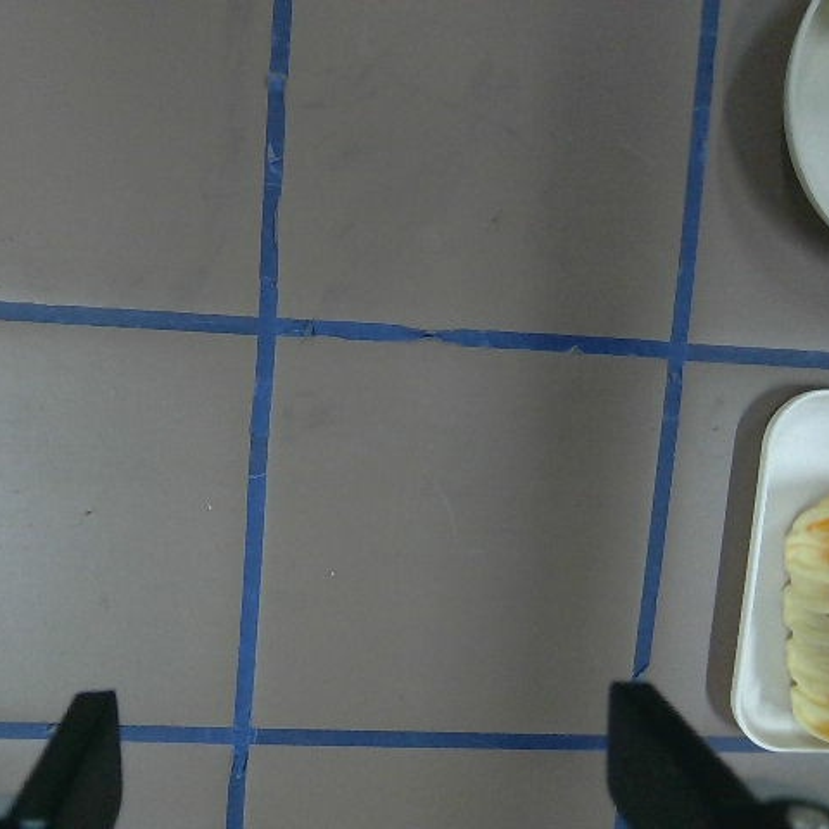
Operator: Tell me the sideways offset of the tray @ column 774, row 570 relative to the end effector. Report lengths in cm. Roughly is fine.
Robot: right 27
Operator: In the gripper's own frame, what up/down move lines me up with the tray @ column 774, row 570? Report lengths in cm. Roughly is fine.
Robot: down 7
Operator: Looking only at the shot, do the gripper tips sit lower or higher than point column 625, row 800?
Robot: higher
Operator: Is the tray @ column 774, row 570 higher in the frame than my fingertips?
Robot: yes
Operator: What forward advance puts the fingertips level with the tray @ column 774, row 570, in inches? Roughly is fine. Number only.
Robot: 12
